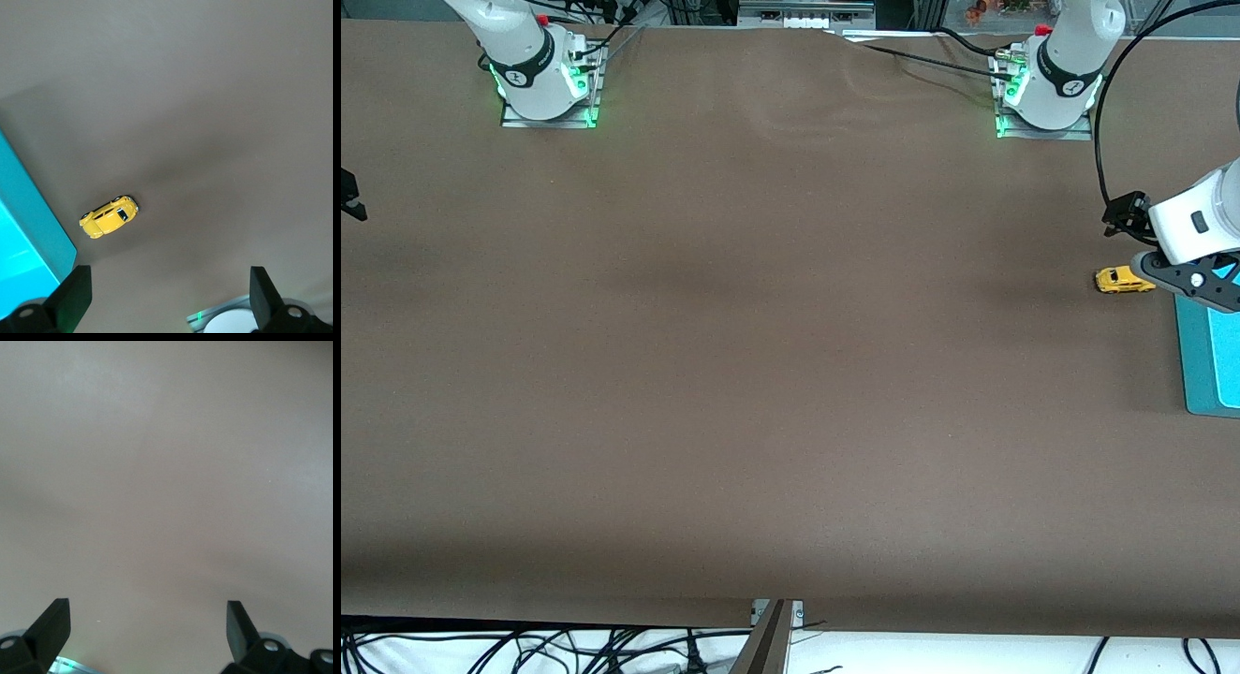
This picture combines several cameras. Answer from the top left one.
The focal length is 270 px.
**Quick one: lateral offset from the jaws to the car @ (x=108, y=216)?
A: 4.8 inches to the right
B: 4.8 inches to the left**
B

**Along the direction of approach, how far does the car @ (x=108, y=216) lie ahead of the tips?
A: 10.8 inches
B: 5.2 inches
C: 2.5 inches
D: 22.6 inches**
A

